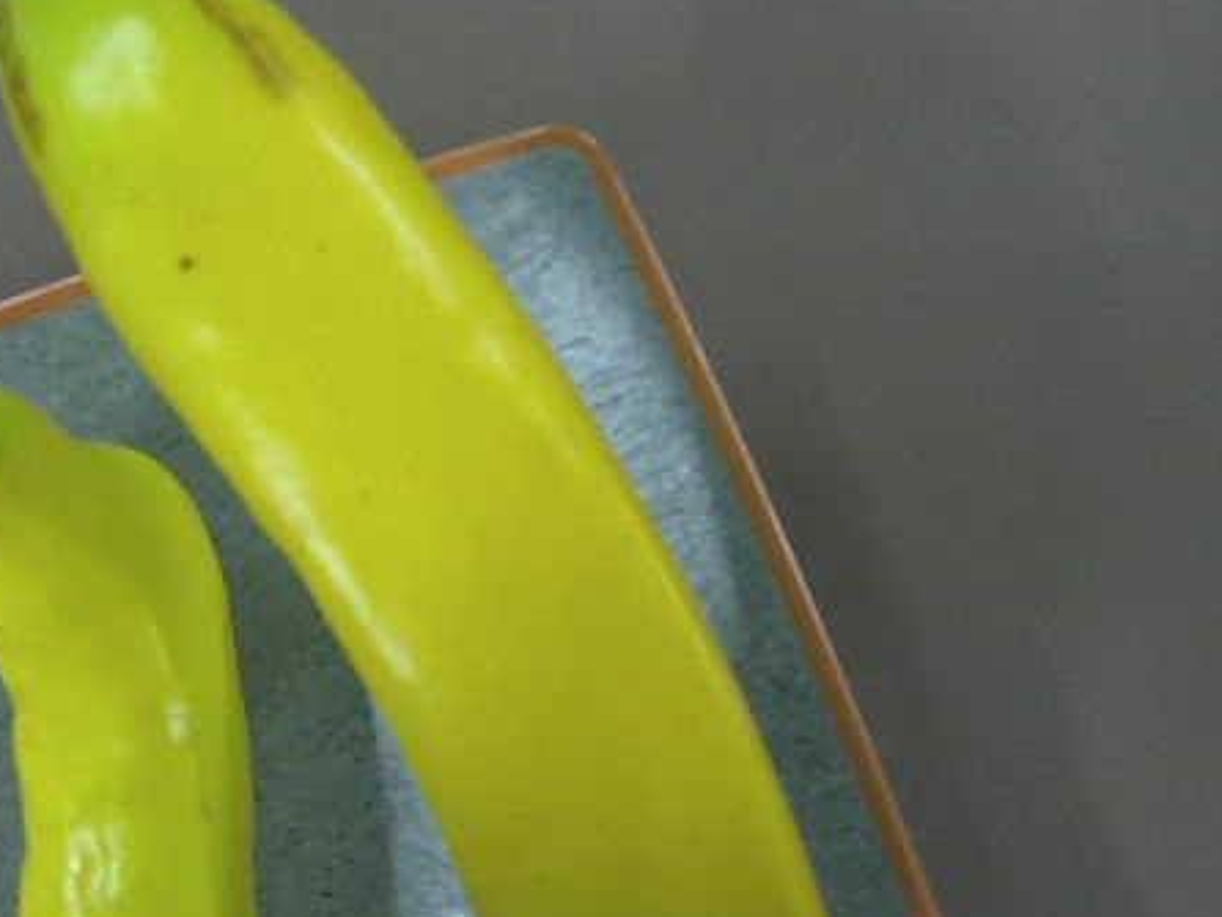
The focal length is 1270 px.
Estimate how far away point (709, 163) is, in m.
0.283
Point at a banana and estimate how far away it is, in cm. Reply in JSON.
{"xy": [289, 278], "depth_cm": 12.9}
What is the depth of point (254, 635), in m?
0.211
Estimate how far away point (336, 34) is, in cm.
28.0
